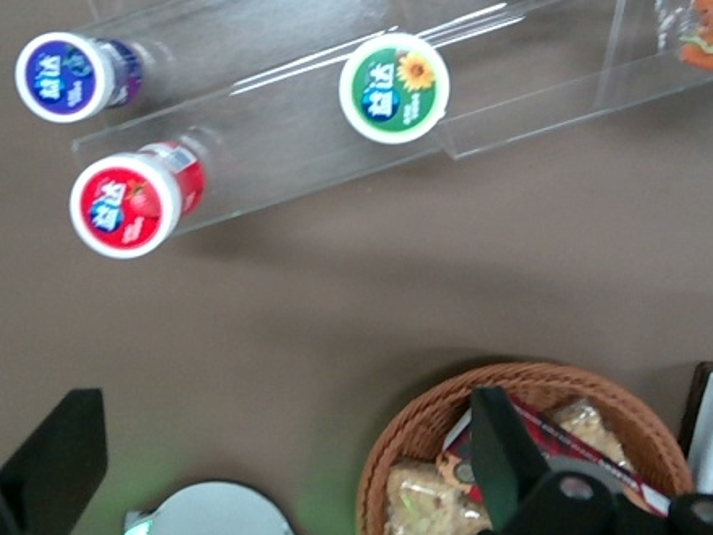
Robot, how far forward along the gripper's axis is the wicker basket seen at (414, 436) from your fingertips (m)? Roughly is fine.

0.38 m

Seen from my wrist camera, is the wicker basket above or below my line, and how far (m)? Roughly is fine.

down 0.23 m

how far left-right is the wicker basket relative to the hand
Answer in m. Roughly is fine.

right 0.08 m

